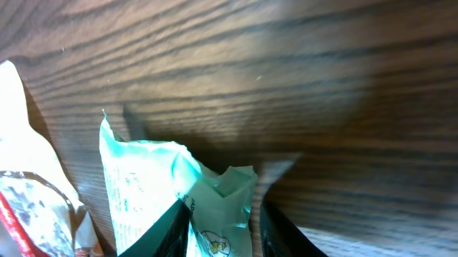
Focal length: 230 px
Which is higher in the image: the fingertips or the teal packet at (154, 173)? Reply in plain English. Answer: In the image, the teal packet at (154, 173) appears higher than the fingertips.
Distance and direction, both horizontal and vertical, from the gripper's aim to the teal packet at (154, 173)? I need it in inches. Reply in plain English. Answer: 1.1 in to the left and 0.6 in up in the tool frame.
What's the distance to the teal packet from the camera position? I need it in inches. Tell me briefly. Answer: 3.6 in, roughly.
